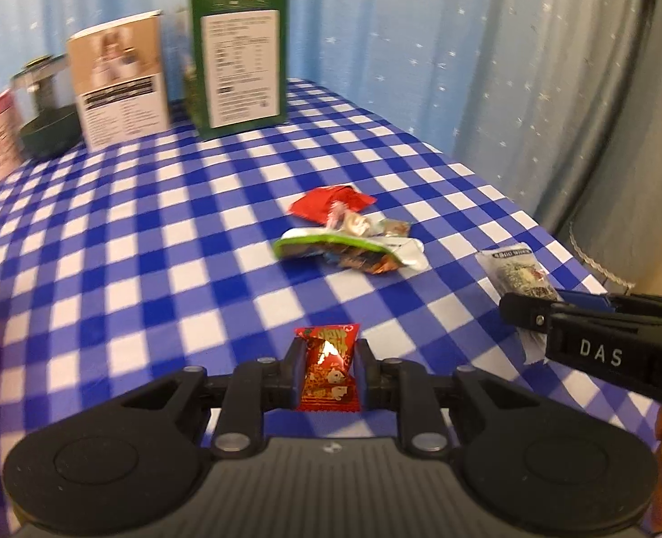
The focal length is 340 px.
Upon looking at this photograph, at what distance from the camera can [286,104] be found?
418 millimetres

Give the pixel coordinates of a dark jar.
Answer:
(47, 113)

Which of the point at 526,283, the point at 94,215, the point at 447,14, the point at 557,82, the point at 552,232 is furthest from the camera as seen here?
the point at 552,232

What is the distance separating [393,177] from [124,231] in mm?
282

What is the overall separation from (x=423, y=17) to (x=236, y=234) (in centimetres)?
71.1

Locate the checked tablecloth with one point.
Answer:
[159, 267]

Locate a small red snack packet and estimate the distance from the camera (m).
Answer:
[328, 370], 0.139 m

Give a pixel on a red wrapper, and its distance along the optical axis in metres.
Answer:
(329, 200), 0.280 metres

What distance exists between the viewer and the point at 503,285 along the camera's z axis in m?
0.195

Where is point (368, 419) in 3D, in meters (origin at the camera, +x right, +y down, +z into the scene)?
(0.021, 0.085, 0.177)

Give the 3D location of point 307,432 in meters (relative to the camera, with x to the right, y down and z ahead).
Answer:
(-0.013, 0.090, 0.170)

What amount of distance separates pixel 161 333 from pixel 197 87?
0.300 meters

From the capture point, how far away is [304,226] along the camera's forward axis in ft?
0.950

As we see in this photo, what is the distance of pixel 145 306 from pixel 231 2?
34.0 centimetres

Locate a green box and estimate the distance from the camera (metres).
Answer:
(236, 59), 0.341 metres

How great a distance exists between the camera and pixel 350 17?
0.590 metres

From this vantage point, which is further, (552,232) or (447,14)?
(552,232)

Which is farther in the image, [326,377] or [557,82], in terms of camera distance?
[557,82]

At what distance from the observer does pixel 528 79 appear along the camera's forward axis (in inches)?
27.72

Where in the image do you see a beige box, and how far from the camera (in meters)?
(119,93), 0.352 meters

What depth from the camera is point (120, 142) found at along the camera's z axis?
0.398 metres

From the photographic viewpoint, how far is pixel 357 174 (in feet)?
1.158

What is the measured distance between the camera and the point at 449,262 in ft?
0.890
